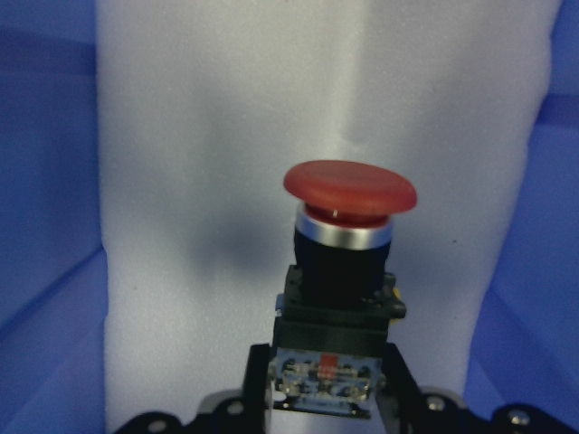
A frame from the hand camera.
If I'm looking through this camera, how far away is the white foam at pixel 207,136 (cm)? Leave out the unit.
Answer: 17.7
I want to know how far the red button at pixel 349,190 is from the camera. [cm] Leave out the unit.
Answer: 13.0
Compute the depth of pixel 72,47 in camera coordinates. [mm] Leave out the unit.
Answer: 152
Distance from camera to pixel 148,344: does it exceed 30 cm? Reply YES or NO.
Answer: NO
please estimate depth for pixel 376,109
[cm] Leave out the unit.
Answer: 17.3
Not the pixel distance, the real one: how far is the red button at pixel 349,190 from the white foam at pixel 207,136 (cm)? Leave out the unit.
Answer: 7.6
